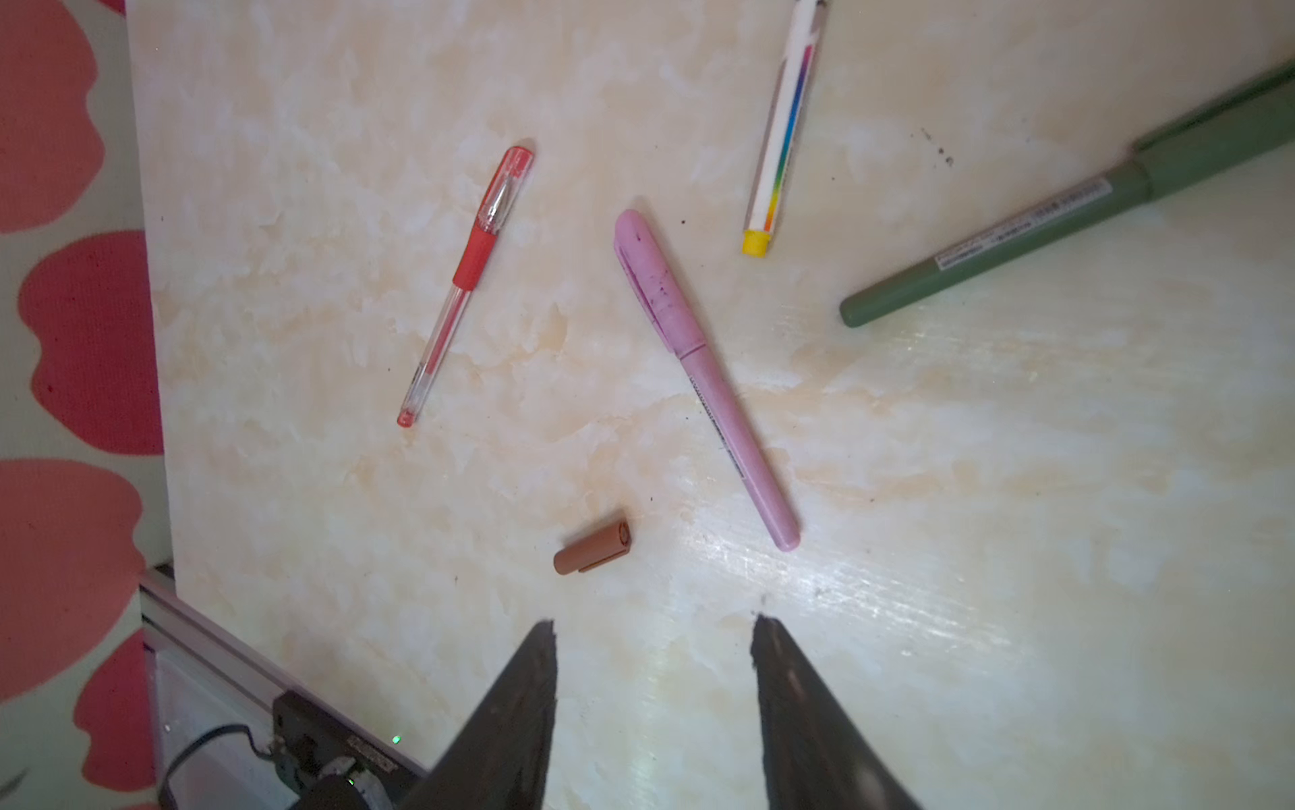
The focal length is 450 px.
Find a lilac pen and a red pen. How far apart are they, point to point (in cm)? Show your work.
Lilac pen: at (641, 257), depth ≈ 17.6 cm
Red pen: at (501, 195), depth ≈ 20.6 cm
Offset across the image ≈ 7.3 cm
Depth offset = 20.6 - 17.6 = 3.0 cm
Distance = √(offset across the image² + depth offset²) = √(7.3² + 3.0²) = 7.9 cm
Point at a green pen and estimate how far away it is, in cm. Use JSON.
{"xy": [1157, 164], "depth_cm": 11.9}
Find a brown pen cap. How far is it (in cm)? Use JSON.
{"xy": [595, 549], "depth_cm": 20.7}
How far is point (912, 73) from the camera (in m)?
0.146
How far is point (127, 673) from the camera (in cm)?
42.9
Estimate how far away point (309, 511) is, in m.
0.302
